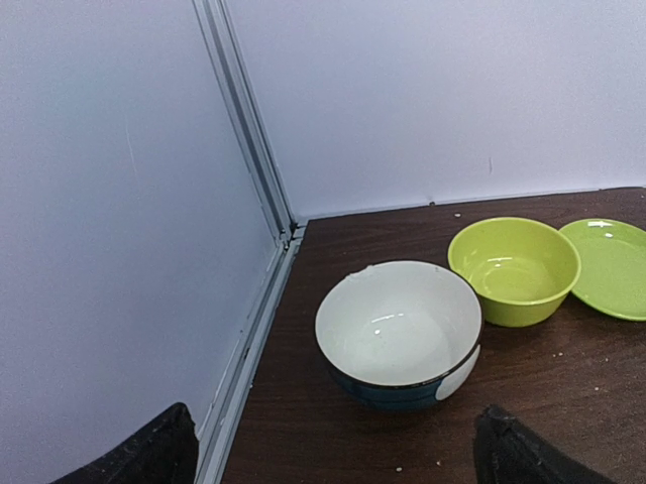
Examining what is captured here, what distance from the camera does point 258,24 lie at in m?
0.365

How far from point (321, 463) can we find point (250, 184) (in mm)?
368

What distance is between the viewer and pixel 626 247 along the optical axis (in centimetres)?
28.0

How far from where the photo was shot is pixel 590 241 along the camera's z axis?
11.87 inches

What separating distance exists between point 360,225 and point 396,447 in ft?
0.969

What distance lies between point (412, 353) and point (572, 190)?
1.274 feet

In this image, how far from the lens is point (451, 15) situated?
1.061 ft

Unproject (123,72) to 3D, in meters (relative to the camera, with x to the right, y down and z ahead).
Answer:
(-0.179, -0.156, 0.227)

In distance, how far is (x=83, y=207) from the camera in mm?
192

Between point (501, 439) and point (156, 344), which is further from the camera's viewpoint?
point (156, 344)

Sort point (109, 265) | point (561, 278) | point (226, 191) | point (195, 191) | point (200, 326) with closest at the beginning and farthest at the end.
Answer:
point (109, 265) → point (561, 278) → point (200, 326) → point (195, 191) → point (226, 191)

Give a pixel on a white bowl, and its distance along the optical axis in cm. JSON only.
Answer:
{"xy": [399, 328], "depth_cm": 25.6}

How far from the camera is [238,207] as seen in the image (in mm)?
416

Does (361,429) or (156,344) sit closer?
(361,429)

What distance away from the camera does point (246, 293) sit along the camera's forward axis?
15.79 inches

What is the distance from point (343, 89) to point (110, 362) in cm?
39.3

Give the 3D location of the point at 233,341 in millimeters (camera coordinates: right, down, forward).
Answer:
(-105, 96, 346)

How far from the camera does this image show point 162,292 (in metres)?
0.262
